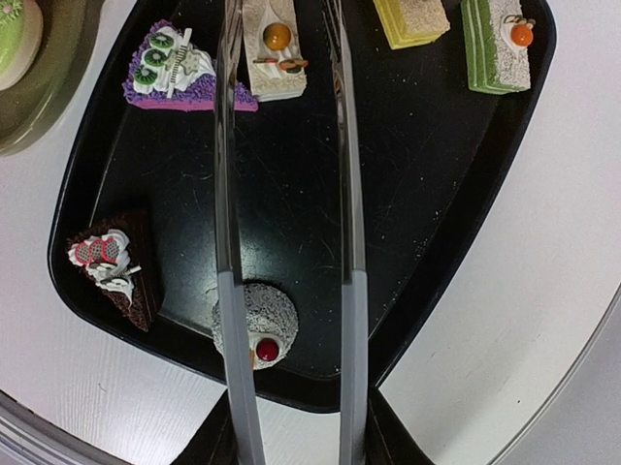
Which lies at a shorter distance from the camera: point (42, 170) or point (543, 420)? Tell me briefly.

Point (42, 170), it seems.

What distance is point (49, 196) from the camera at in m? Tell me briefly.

Looks like 0.185 m.

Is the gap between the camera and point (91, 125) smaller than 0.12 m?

no

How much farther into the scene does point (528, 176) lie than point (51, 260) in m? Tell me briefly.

Around 0.034 m, I think.

